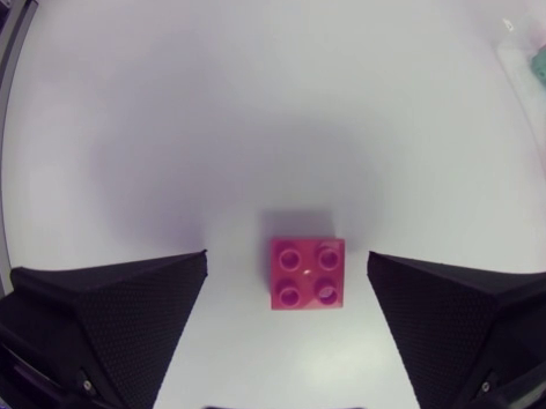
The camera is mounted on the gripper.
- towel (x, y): Not visible.
- pixel of the red duplo brick: (307, 274)
